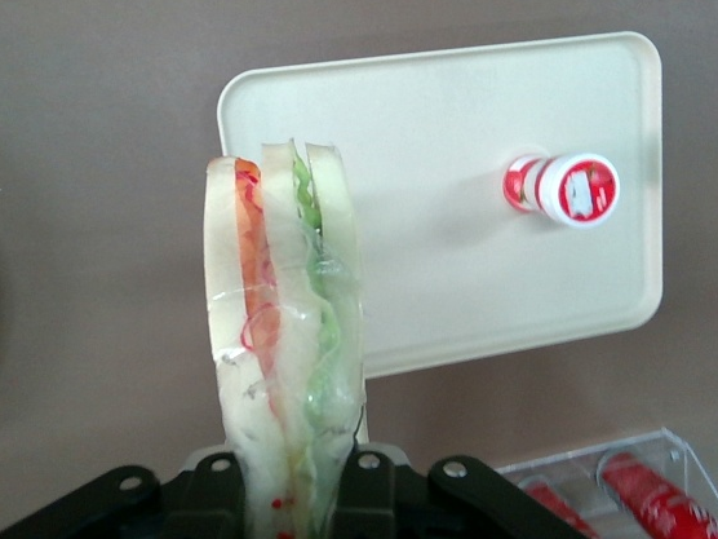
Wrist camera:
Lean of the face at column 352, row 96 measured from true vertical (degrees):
90
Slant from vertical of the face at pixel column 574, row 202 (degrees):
88
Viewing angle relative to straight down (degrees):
17
